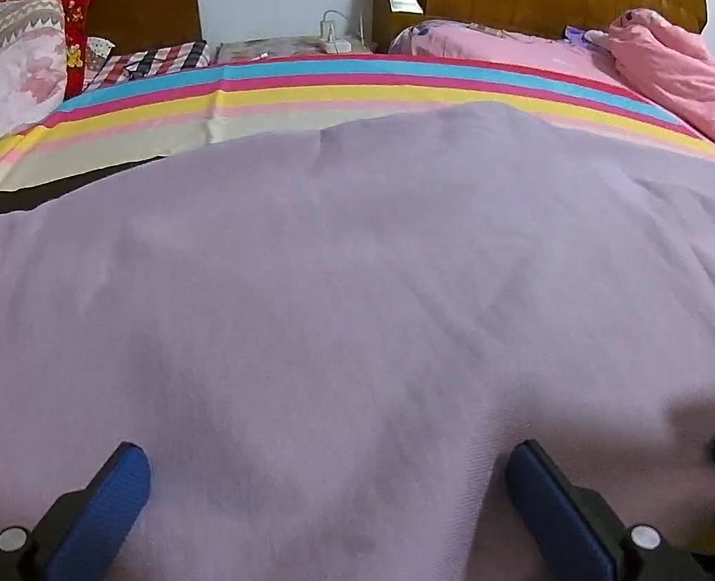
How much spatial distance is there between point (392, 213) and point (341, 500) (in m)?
0.120

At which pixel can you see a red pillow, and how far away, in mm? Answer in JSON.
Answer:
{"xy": [72, 5], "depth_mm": 837}

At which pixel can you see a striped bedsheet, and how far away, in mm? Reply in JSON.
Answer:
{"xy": [402, 85], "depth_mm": 352}

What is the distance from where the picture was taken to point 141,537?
0.088 m

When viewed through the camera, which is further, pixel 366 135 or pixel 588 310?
pixel 366 135

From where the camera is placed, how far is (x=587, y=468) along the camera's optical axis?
0.112 meters

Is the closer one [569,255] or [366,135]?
[569,255]

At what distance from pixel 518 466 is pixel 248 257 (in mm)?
117

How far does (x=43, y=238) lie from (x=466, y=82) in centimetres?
38.0

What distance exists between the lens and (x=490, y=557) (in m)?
0.092

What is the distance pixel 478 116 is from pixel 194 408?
0.232 m

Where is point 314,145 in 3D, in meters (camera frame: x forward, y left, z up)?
(0.209, 0.021, 0.073)

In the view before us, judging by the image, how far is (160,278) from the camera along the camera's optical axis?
14.7 centimetres

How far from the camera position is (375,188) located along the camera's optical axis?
0.193 meters

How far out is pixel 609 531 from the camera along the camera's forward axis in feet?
0.214

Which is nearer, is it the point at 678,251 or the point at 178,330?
the point at 178,330

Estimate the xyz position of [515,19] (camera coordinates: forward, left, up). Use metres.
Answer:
(1.253, -0.578, 0.982)

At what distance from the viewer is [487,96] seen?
0.354 m

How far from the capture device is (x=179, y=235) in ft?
0.534
